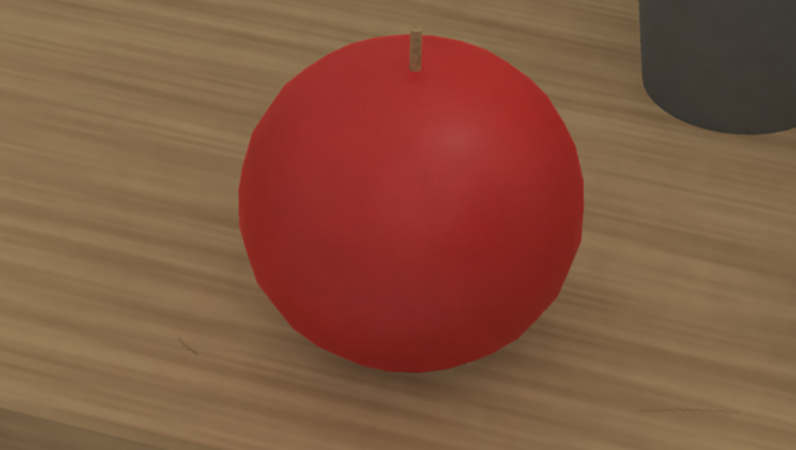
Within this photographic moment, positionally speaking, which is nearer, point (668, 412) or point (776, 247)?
point (668, 412)

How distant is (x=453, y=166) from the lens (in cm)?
55.9

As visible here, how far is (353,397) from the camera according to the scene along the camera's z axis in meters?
0.596

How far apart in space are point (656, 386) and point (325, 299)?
0.273ft

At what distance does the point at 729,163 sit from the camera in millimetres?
674

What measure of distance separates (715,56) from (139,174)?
0.485ft

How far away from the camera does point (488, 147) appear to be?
0.563 meters

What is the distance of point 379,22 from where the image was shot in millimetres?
725

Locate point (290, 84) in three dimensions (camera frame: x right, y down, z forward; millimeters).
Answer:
(-24, -31, 588)

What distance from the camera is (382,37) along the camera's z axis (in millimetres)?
593

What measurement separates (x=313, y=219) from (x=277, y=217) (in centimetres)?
1.0

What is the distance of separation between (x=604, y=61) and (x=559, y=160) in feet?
0.457

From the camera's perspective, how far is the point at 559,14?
73.0 cm

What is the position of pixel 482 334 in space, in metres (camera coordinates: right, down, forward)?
(0.018, 0.024, 0.575)

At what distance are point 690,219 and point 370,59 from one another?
0.113 metres

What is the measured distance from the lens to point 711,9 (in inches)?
25.99

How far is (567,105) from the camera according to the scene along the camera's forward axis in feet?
2.276

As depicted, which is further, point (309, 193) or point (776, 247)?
point (776, 247)

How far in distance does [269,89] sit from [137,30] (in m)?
0.046

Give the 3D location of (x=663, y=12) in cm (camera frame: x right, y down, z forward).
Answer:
(6.7, -5.4, 67.2)

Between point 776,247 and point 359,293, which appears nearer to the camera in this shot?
point 359,293
